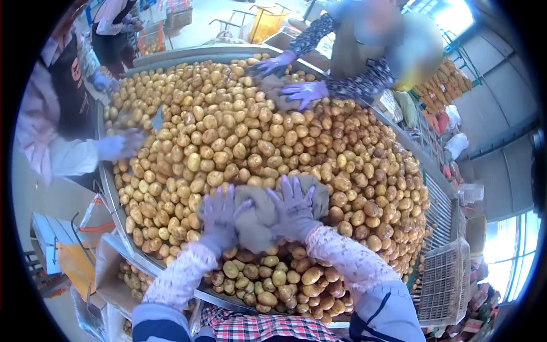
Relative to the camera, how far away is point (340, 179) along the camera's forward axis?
471 mm

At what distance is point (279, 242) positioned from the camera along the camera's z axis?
1.448 feet

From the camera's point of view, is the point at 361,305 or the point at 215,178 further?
the point at 215,178

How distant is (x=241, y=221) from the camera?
1.283 feet

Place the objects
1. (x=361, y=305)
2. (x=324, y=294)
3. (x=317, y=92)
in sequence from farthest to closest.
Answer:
(x=317, y=92) → (x=324, y=294) → (x=361, y=305)

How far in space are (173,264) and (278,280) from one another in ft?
0.88

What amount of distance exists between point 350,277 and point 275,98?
0.57 metres

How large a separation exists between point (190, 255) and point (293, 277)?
27.4 centimetres

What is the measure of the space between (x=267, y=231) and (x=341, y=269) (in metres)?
0.20

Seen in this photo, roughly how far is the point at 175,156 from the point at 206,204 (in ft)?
0.60

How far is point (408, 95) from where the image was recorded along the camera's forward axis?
191.8cm

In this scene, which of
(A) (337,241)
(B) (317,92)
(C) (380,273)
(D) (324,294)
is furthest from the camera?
(B) (317,92)

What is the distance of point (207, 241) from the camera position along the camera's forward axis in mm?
347

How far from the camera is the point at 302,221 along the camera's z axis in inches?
16.64

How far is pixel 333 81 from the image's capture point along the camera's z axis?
0.53 meters

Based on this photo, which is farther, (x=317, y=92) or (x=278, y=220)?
(x=317, y=92)

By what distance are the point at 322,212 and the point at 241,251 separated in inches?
9.95

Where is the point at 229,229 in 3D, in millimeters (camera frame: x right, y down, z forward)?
(-118, 130, 389)

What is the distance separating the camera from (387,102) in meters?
1.42

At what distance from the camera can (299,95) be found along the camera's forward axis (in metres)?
0.55

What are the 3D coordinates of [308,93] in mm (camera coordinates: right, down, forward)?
(103, -285, 563)

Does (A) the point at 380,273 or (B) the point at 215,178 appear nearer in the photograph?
(A) the point at 380,273

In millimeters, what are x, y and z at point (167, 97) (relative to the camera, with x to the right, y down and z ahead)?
(-408, -280, 501)
